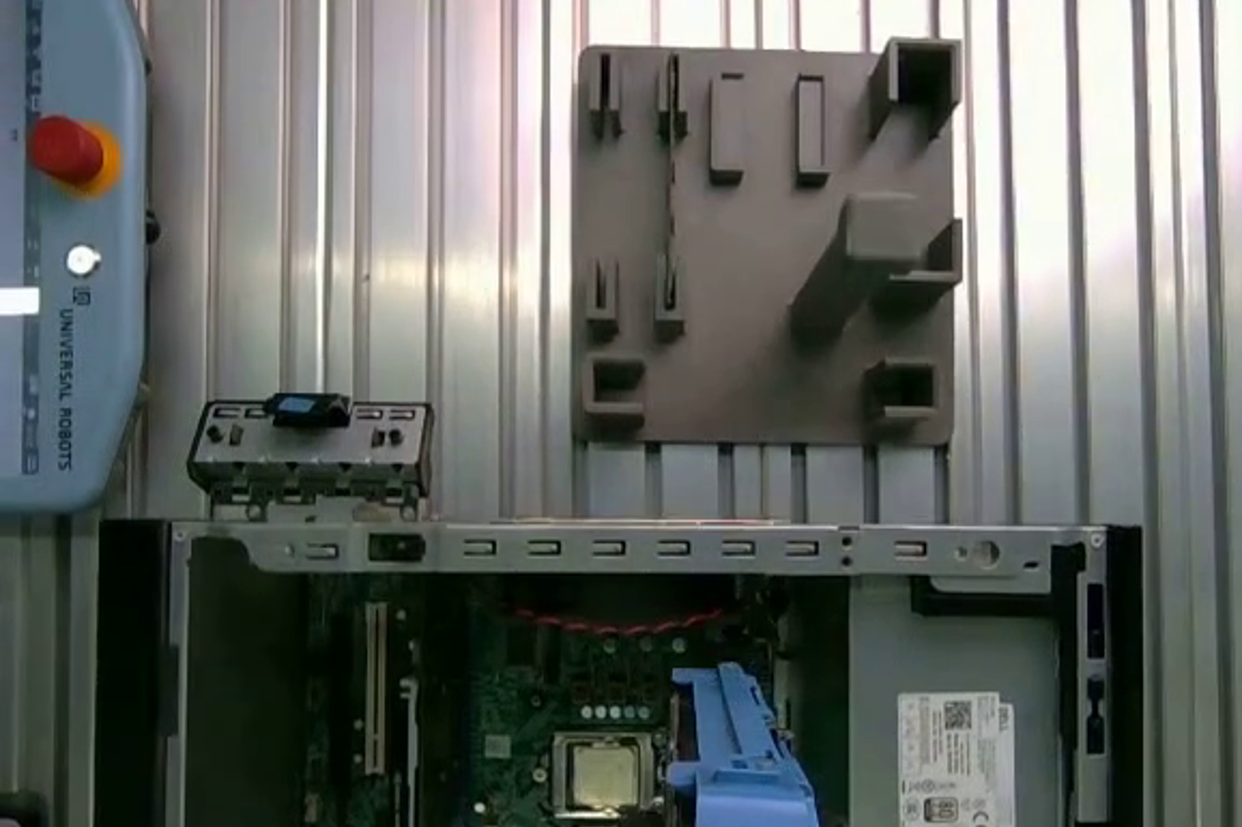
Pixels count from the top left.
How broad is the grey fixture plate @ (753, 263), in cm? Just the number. 20.2
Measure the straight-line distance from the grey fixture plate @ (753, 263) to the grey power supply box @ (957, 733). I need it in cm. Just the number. 26.8
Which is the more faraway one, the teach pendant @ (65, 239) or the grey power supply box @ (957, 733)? teach pendant
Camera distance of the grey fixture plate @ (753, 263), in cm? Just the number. 45.7
